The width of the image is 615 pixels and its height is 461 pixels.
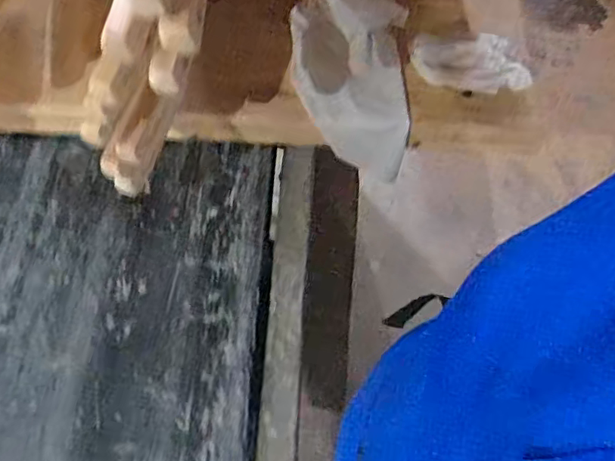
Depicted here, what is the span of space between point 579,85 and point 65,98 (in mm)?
1610

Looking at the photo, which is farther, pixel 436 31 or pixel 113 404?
pixel 436 31

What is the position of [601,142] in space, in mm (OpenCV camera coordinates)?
(832, -250, 1644)

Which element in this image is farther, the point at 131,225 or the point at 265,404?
the point at 131,225

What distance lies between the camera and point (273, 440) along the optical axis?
68.1 centimetres

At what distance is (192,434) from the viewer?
0.674 meters

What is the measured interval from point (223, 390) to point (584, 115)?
1451 mm

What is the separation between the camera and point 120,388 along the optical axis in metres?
0.691

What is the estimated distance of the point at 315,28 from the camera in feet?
2.783

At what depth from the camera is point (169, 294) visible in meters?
0.752

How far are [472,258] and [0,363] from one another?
3.906 ft

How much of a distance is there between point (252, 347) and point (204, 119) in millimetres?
331

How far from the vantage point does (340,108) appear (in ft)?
2.654

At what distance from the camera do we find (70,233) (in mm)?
791

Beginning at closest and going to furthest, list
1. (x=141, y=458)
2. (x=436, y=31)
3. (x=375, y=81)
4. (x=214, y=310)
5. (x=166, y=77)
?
1. (x=166, y=77)
2. (x=141, y=458)
3. (x=214, y=310)
4. (x=375, y=81)
5. (x=436, y=31)

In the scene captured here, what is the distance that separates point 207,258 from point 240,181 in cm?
12.9

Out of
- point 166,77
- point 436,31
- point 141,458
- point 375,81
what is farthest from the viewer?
point 436,31

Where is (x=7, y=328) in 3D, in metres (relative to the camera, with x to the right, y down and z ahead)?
(-0.384, 0.125, 0.726)

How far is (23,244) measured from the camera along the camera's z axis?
78.5 cm

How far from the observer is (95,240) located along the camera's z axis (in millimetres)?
784

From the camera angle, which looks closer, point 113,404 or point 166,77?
point 166,77

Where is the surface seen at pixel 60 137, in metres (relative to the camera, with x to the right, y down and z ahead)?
(-0.368, -0.139, 0.844)

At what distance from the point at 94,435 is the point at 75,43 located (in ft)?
1.991
